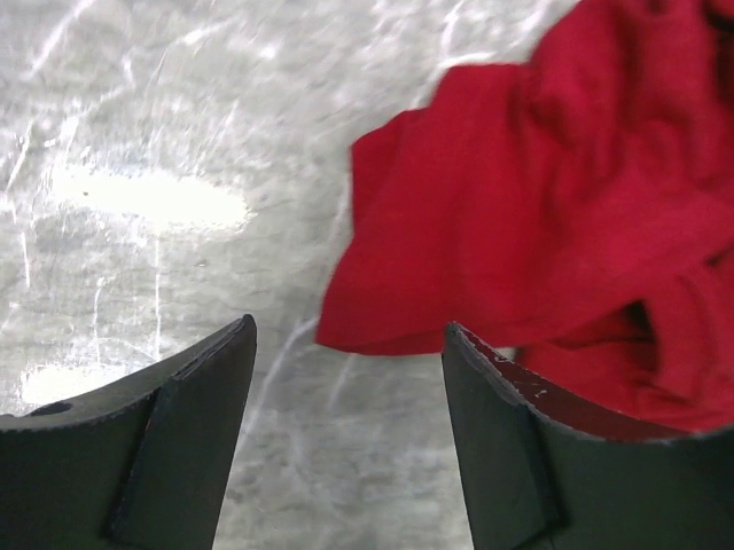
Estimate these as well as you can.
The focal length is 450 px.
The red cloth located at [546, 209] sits 123 mm from the gripper's fingertips.
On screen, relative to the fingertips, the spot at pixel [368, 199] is higher.
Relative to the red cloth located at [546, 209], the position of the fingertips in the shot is lower.
